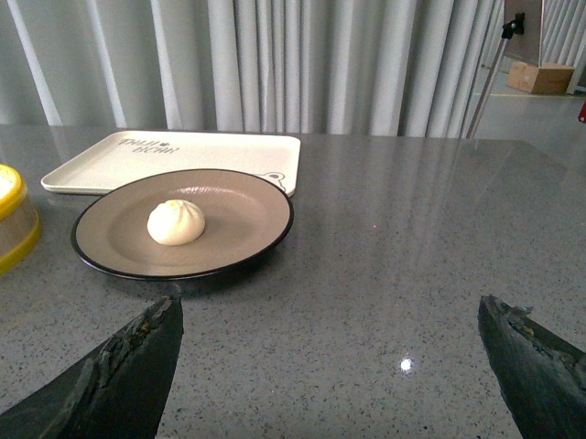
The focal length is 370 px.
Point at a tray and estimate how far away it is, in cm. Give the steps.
Location: (126, 157)
Opposite edges: (67, 162), (298, 163)
Apparent span = sqrt((298 - 67)^2 + (163 - 162)^2) = 231 px
Physical span ≈ 38.5 cm
Distance from the camera = focal length * physical span / apparent span = 370 * 38.5 / 231 = 61.7 cm
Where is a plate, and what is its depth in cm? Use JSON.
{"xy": [247, 210], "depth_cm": 43.4}
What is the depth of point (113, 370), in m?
0.068
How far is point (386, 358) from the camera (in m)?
0.288
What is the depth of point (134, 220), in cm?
41.1
